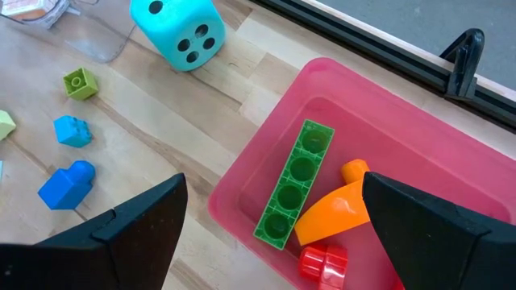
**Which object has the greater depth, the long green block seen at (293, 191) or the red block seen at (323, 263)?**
The long green block is the farther one.

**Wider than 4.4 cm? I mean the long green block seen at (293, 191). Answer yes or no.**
no

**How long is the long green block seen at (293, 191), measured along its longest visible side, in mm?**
I make the long green block seen at (293, 191) about 126 mm.

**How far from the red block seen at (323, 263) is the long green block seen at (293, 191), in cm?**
7.1 cm or so.

